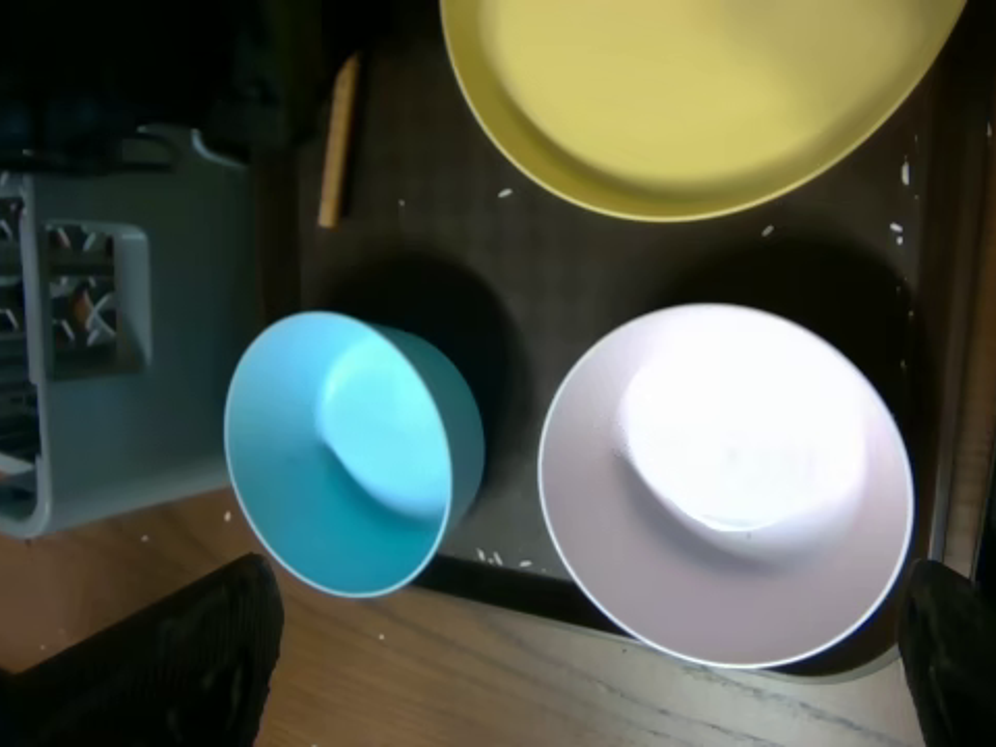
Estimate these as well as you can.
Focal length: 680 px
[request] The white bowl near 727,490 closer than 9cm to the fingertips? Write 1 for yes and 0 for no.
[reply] 0
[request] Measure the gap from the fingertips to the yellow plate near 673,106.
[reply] ~20.4cm.
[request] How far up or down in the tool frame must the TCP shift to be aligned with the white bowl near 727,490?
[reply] Down 7.7cm.
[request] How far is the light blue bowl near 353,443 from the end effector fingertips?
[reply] ~25.7cm.
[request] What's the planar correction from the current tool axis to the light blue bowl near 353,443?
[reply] Left 11.2cm and down 9.6cm.
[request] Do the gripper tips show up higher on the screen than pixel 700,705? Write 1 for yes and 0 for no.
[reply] 1.
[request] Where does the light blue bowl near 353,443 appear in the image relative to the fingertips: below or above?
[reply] Above.
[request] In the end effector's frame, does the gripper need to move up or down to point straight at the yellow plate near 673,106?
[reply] Up.
